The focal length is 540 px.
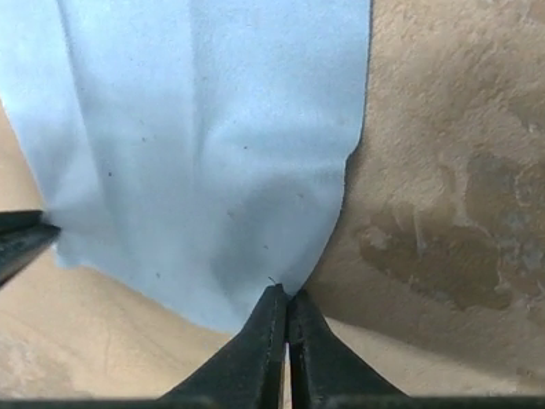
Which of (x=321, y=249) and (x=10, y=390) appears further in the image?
(x=10, y=390)

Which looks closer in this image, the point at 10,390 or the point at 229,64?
the point at 229,64

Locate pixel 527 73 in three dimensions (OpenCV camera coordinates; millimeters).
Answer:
(45, -23, 94)

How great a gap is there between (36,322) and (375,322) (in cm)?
18.6

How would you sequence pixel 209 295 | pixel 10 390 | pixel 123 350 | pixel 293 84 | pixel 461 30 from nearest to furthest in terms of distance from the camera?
pixel 461 30
pixel 293 84
pixel 209 295
pixel 123 350
pixel 10 390

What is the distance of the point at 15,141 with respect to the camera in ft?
0.64

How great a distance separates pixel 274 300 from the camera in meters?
0.13

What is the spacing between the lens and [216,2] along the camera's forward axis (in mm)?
122

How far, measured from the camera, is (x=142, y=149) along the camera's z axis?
157 millimetres

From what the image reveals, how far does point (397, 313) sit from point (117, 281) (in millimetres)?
110

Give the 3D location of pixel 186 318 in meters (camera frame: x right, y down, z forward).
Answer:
(-0.029, 0.039, 0.185)

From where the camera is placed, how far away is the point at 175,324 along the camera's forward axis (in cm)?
19.3

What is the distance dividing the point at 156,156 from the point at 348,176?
0.06 metres

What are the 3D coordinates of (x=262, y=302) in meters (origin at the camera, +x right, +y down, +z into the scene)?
(-0.002, 0.024, 0.130)

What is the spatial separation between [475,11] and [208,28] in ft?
0.19

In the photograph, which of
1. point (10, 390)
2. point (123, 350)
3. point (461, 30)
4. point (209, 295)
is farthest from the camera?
point (10, 390)

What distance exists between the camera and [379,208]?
12.3 cm

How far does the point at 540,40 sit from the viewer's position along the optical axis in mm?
90

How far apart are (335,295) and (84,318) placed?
13.1 cm

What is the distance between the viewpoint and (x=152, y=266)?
18.1 centimetres

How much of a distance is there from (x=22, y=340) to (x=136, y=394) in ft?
0.27

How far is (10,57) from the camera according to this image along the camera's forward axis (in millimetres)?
173

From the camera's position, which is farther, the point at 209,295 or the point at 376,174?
the point at 209,295
